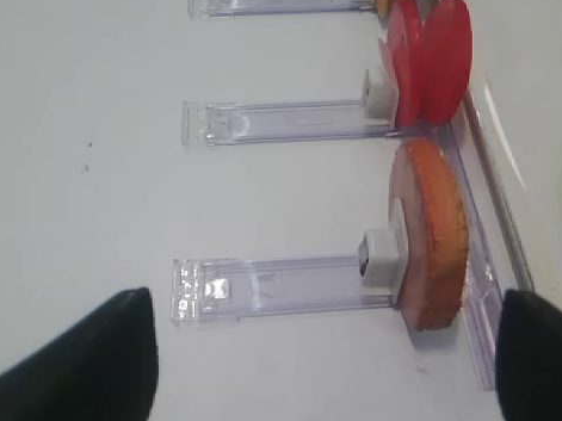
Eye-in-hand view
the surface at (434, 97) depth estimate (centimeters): 35.8
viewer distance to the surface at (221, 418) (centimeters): 30.5
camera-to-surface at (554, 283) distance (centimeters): 33.9
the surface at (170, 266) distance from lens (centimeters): 35.2
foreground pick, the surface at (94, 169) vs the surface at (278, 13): surface at (94, 169)
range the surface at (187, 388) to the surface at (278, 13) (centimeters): 30.4
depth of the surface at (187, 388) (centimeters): 31.4
